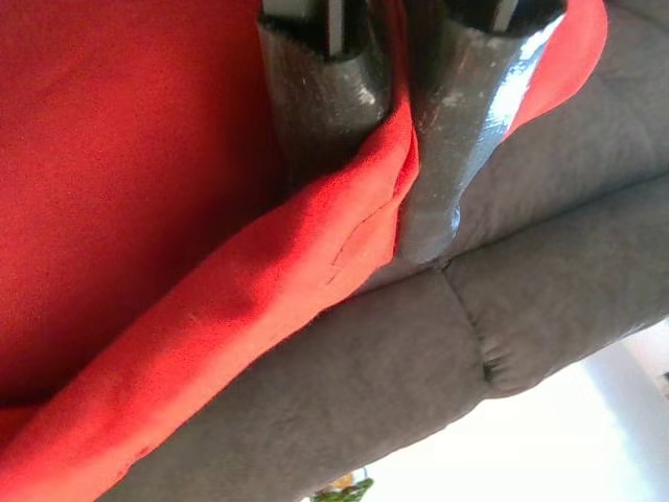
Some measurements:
The estimated depth of pixel (383, 377) from the camera is 0.516 metres.
As for pixel (416, 301) and pixel (95, 371), the farther away is pixel (416, 301).
In this image, the depth of pixel (248, 329) is roughly 0.059 metres.
Checking pixel (222, 186) against pixel (558, 246), the one with less depth is pixel (222, 186).
The real-world distance between pixel (248, 329) and pixel (558, 246) is approximately 0.647 metres.
Pixel (513, 157) lies at roughly 0.631 metres from the camera.
